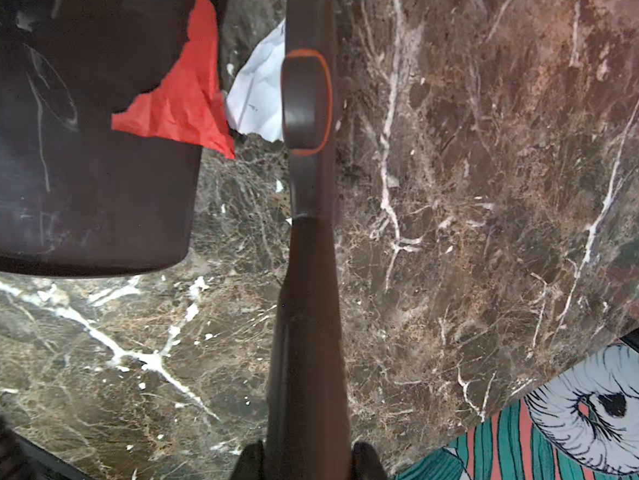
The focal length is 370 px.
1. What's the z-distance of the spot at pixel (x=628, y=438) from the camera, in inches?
22.2 inches.
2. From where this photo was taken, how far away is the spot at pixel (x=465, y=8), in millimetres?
244 millimetres.
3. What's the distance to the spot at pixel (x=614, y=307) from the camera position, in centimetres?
53.6 centimetres.
